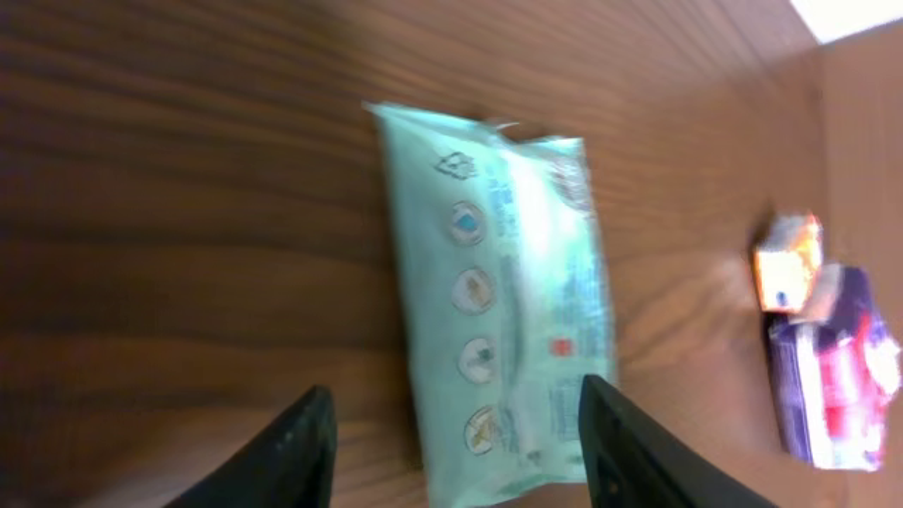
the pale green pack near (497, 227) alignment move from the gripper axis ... 15 mm to the right, 21 mm up
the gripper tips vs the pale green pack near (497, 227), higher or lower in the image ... lower
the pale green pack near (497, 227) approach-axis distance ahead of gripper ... 56 mm
